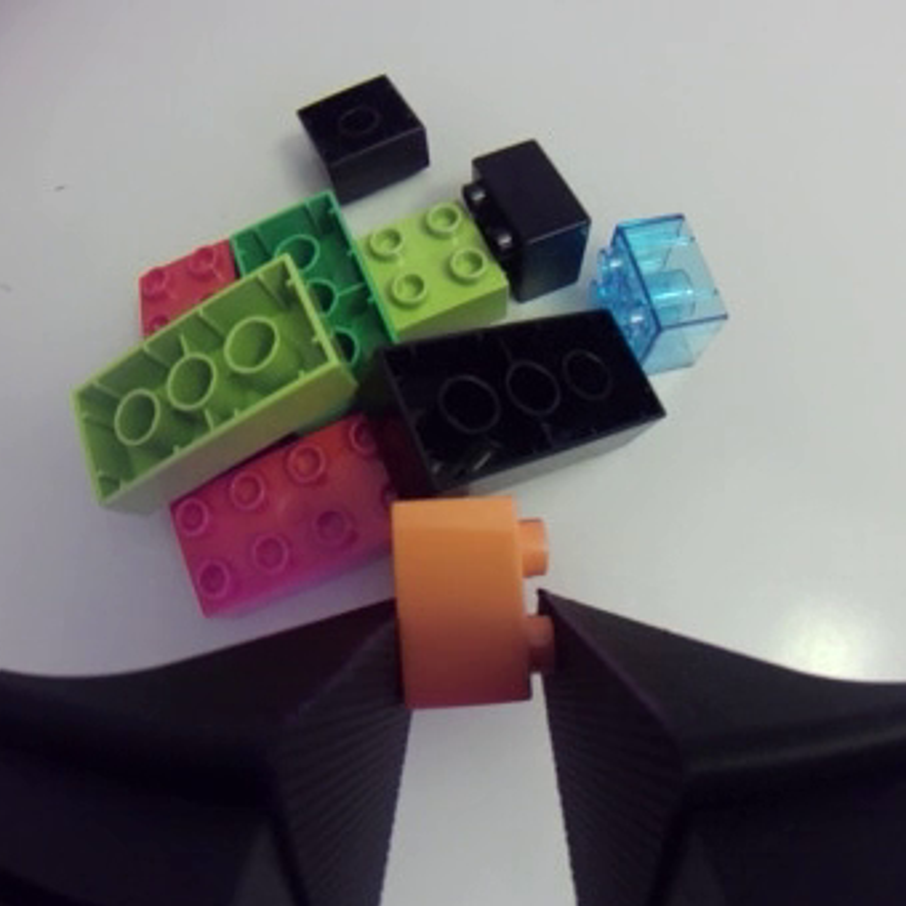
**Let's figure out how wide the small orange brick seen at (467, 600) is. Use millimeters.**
23 millimeters.

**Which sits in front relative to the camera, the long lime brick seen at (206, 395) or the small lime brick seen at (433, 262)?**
The long lime brick.

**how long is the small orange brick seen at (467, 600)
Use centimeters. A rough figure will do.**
4 centimeters.

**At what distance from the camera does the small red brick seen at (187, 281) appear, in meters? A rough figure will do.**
0.15 meters.

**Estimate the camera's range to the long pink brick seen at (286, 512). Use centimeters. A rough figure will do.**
13 centimeters.

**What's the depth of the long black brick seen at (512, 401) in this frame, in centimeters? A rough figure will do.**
13 centimeters.

